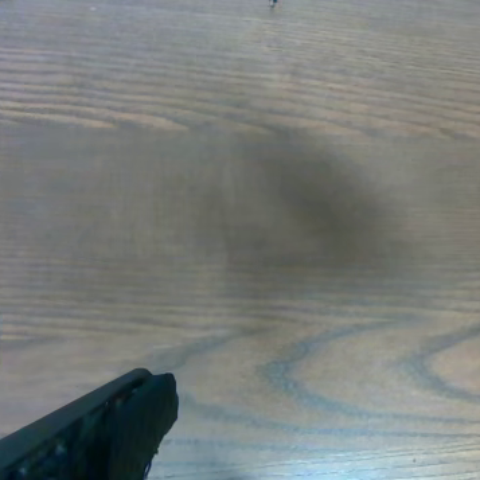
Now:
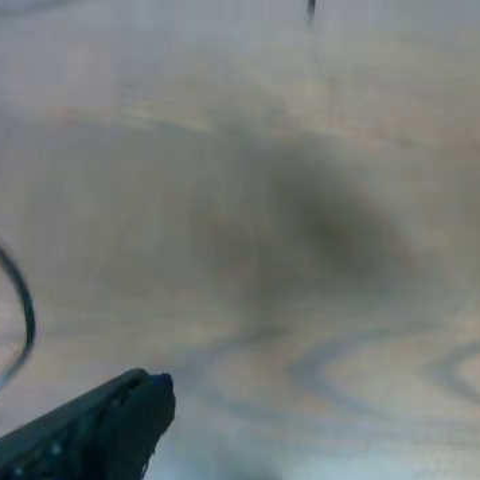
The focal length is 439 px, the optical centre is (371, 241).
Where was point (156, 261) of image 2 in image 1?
[120, 266]
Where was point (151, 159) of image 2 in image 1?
[111, 160]
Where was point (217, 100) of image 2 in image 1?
[178, 96]
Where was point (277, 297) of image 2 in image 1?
[246, 298]
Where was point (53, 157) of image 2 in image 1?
[6, 163]
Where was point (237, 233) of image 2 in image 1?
[203, 234]
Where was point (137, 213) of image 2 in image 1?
[99, 217]
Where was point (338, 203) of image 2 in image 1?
[306, 199]
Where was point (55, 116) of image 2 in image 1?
[7, 118]
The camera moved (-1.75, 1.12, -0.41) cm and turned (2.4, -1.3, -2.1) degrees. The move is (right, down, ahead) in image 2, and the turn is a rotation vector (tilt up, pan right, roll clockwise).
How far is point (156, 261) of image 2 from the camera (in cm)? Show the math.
In image 1: (120, 266)
Lens distortion: small
Corrected for the turn = (120, 266) rotated by (-2.4, 1.3, 2.1) degrees = (131, 275)
Shift in x = 131 - 156 = -25 px
Pixels from centre = 131 - 371 = -240 px
Depth = (focal length * move right - pixels from centre * move ahead) / shift = (439 * (-1.75) - (-240) * (-0.41)) / (-25) = (-768.25 - 98.4) / (-25) = -866.65 / (-25) = 34.7 cm
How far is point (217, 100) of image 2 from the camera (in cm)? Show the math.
In image 1: (178, 96)
Lens distortion: small
Corrected for the turn = (178, 96) rotated by (-2.4, 1.3, 2.1) degrees = (197, 111)
Shift in x = 197 - 217 = -20 px
Pixels from centre = 197 - 371 = -174 px
Depth = (focal length * move right - pixels from centre * move ahead) / shift = (439 * (-1.75) - (-174) * (-0.41)) / (-20) = (-768.25 - 71.34) / (-20) = -839.59 / (-20) = 42.0 cm
